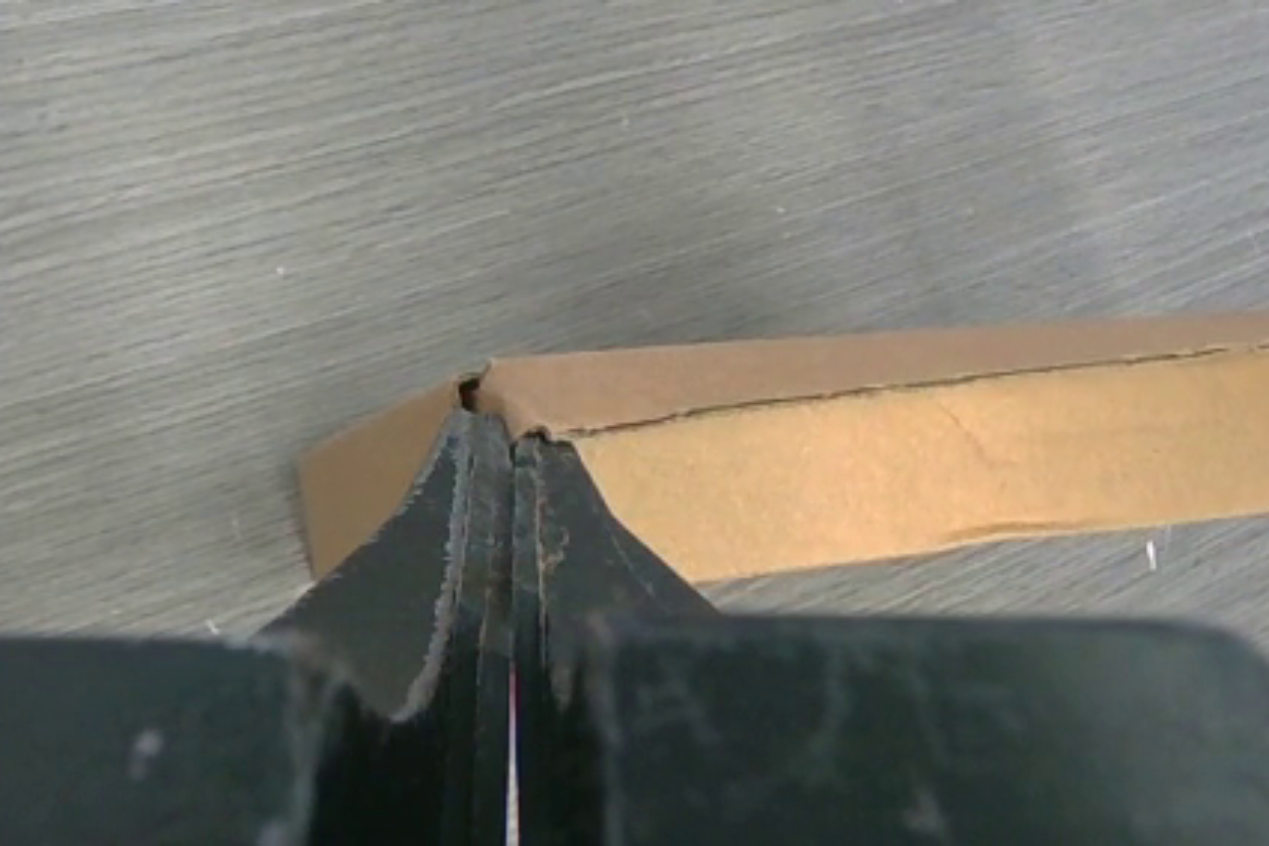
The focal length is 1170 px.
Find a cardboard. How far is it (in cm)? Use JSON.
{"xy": [775, 454], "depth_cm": 17.3}
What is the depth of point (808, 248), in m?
0.34
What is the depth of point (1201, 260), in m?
0.40
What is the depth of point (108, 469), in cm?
26.3
